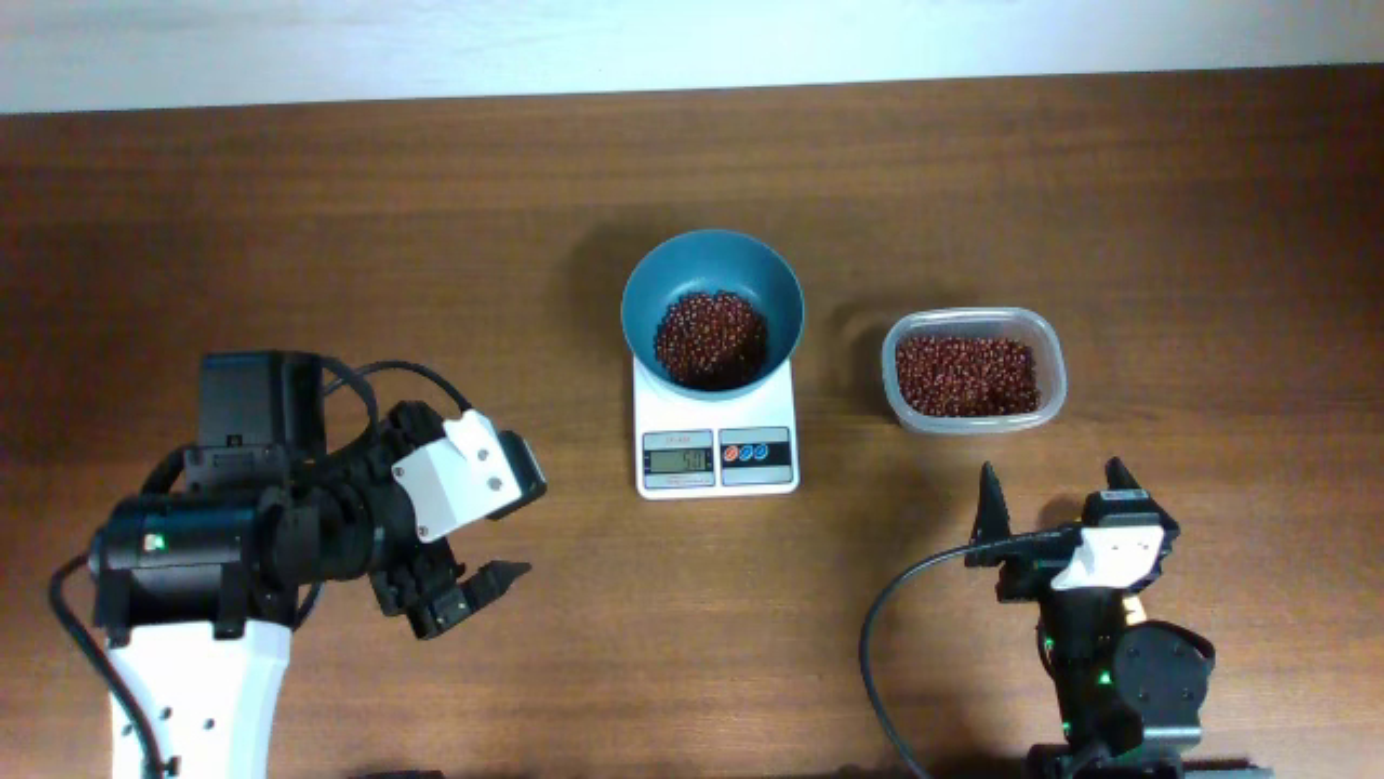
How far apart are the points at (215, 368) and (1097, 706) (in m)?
0.558
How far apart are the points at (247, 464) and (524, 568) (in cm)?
21.4
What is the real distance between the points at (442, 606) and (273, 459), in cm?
16.0
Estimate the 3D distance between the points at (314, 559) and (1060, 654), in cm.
50.0
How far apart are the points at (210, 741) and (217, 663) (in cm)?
3.1
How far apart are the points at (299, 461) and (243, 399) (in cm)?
5.1
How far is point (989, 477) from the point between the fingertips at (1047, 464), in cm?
5.5
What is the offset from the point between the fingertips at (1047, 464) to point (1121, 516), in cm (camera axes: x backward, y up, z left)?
0.9, -3.9, -5.3
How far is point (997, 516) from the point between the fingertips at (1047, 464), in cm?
8.1
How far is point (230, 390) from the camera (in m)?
0.497
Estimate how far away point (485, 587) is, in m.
0.600
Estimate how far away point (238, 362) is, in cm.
49.9
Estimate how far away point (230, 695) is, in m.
0.417
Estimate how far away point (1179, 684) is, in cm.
58.9
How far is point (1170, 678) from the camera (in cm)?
59.1
